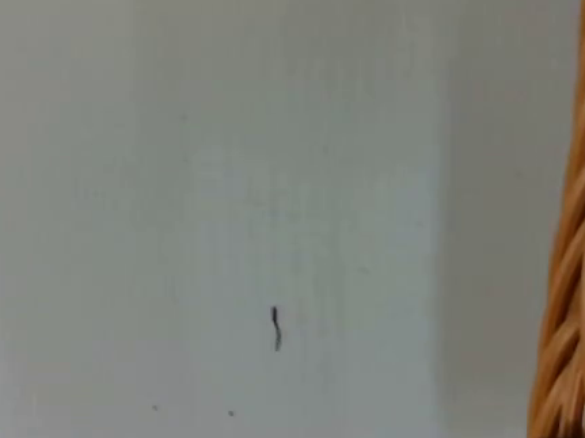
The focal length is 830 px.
Checking: how far is pixel x=105, y=315 from my camera right now? A rough figure will do.
Answer: ~210 millimeters
how far away is pixel x=156, y=60 from the camera in this shot
A rough figure will do.
Answer: ~197 millimeters
the depth at pixel x=249, y=82? A rough figure will do.
Answer: ~202 millimeters
Which one's further back, pixel x=517, y=320 or pixel x=263, y=19?
Answer: Pixel x=517, y=320
